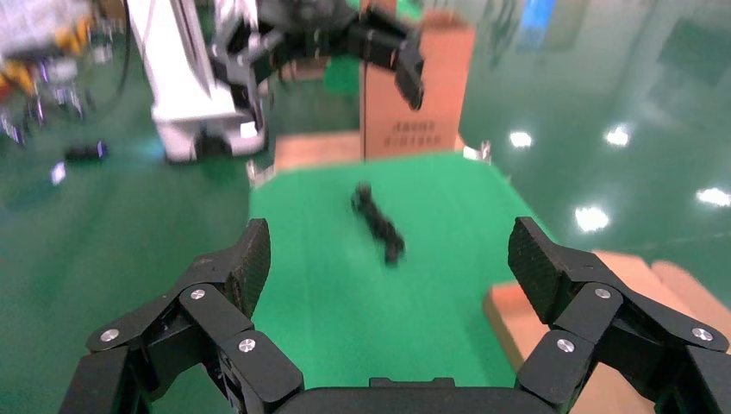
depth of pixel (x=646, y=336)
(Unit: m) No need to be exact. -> ~0.09 m.
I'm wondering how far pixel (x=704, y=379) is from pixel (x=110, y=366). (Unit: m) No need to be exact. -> ~0.12 m.
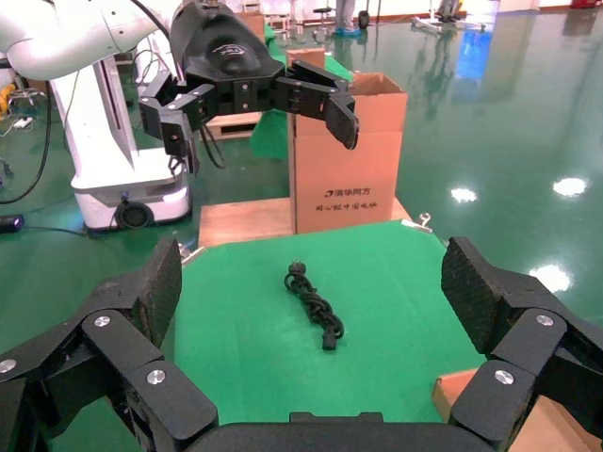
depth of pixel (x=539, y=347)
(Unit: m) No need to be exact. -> ~0.09 m.
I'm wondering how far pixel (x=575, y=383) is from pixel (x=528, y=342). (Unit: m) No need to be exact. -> ~0.02 m.
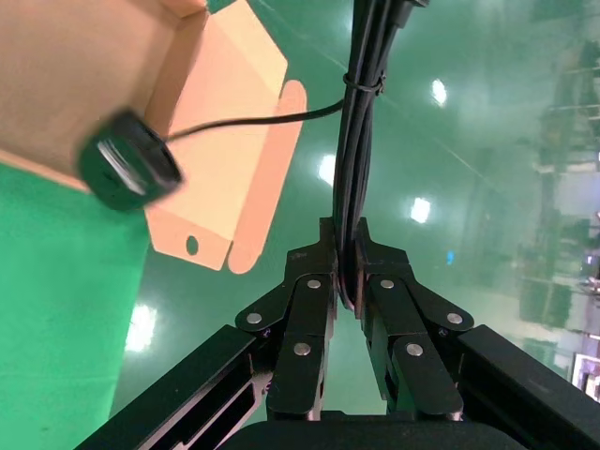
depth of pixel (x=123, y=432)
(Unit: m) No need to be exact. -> ~0.07 m.
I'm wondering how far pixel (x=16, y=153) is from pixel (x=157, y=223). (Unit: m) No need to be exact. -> ~0.14 m.
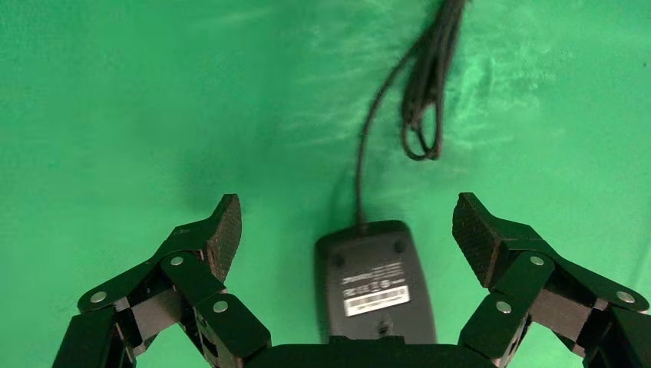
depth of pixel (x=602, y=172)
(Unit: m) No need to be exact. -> ~0.20 m.
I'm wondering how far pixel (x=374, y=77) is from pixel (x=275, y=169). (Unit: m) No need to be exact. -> ~0.07 m.
